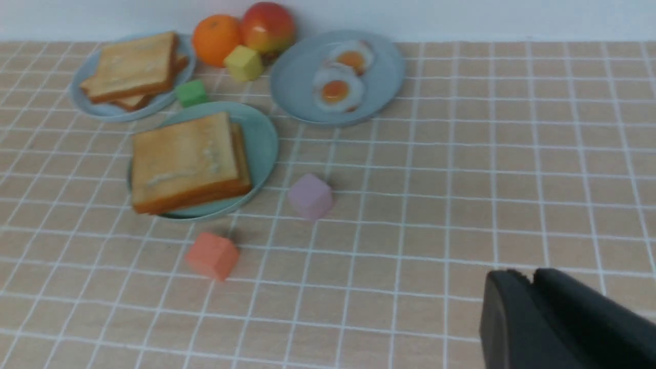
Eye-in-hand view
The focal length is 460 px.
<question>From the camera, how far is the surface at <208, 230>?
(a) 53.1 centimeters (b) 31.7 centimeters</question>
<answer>a</answer>
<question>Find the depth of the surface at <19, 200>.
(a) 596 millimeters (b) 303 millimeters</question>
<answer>a</answer>
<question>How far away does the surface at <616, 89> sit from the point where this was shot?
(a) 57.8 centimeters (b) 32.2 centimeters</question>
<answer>a</answer>
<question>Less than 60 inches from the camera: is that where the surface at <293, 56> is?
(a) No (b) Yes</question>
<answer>b</answer>
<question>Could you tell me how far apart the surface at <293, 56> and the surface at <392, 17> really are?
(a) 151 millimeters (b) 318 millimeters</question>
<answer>a</answer>
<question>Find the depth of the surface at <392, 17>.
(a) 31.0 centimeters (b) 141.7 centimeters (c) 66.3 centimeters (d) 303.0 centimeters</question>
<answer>c</answer>
